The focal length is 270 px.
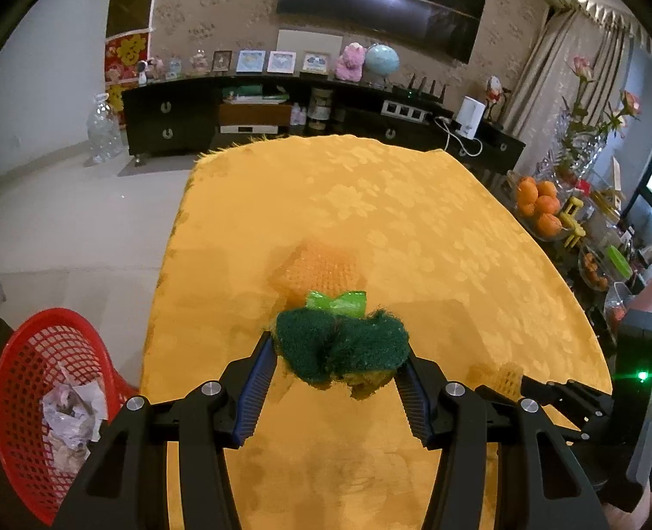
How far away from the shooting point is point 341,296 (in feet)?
0.652

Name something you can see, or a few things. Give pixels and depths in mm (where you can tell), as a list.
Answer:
- orange foam fruit net (320,269)
- shiny green plastic wrapper (336,302): 192 mm
- yellow floral tablecloth (417,228): 336 mm
- yellow sponge underside (342,348): 91 mm
- red plastic mesh basket (27,366)

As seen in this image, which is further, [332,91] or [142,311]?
[332,91]

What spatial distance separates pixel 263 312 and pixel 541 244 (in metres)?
0.578

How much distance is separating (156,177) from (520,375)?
1.354 m

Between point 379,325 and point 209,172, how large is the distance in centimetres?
35.2

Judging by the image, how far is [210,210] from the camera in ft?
0.946

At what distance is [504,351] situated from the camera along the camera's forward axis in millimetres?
219

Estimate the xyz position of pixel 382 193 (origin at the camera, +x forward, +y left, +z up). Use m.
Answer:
(0.383, -0.084, 0.107)

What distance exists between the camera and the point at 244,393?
7.3 centimetres

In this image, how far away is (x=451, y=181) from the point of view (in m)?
0.488

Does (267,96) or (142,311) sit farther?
(267,96)

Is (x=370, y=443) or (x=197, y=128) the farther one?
(x=197, y=128)

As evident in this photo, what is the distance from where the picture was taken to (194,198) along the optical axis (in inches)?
11.86

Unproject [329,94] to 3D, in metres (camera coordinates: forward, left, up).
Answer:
(1.160, -0.016, 0.866)

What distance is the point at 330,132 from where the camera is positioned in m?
1.276

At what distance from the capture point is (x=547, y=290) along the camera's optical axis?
0.302 metres

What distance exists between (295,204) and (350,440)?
0.261m
